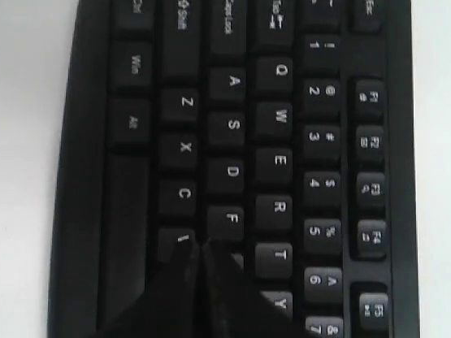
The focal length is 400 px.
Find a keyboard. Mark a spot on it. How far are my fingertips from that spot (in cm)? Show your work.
Where the fingertips would meet: at (200, 291), depth: about 12.0 cm
Keyboard: at (245, 123), depth: about 16.5 cm
Ahead = object depth - fingertip depth = 16.5 - 12.0 = 4.5 cm
Right of the fingertips: about 1.9 cm
Down from the fingertips: about -5.6 cm
Distance = sqrt(ahead^2 + right^2 + down^2) = sqrt(4.5^2 + 1.9^2 + (-5.6)^2) = 7.4 cm
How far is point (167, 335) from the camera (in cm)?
6.6
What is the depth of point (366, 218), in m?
0.159
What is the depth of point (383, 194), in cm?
16.0
